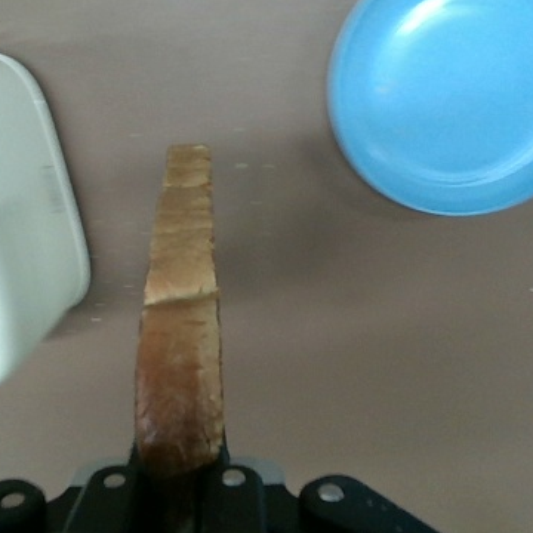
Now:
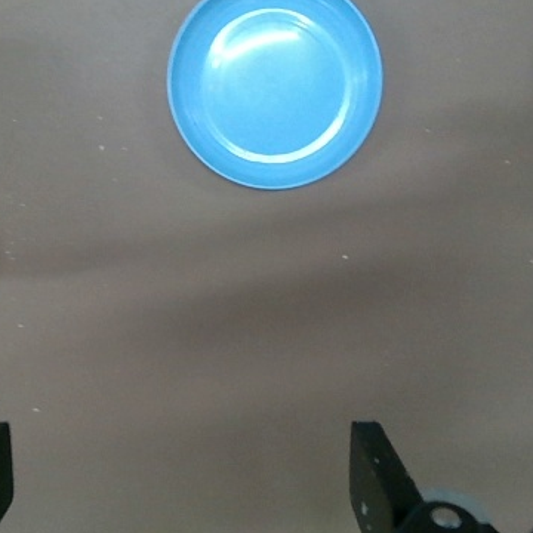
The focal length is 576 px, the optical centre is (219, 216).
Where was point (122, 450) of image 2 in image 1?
hidden
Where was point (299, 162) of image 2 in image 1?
[491, 181]
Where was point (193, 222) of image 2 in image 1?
[350, 252]
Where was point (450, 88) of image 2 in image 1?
out of view
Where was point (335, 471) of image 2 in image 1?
[506, 530]
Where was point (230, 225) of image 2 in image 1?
[396, 255]
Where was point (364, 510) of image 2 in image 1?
on the gripper
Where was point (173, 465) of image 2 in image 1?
hidden
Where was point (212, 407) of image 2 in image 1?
[364, 458]
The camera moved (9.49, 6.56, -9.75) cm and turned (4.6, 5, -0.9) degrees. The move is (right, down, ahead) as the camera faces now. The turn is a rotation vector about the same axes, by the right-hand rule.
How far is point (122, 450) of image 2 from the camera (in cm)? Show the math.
Match in image 1: hidden, so can't triangulate
Estimated depth ~ 64.9 cm
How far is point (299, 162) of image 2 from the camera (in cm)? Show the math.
Match in image 1: (491, 181)
Lens distortion: small
With the camera's turn undone = (491, 181) rotated by (-4.6, -5, 0.9) degrees = (432, 231)
Disparity in x = 432 - 299 = 133 px
Pixels from centre = 432 - 219 = 213 px
Depth = (focal length * move right - pixels from centre * move ahead) / disparity = (576 * 9.49 - 213 * (-9.75)) / 133 = (5466.24 - (-2076.75)) / 133 = 7542.99 / 133 = 56.7 cm
